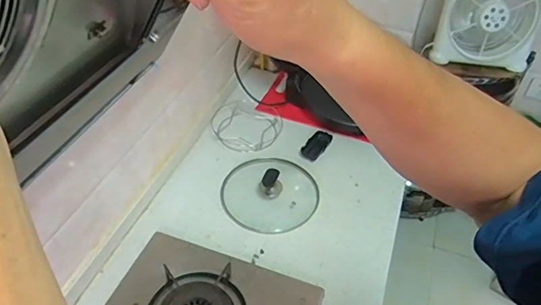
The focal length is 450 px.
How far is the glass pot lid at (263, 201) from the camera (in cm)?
110.5
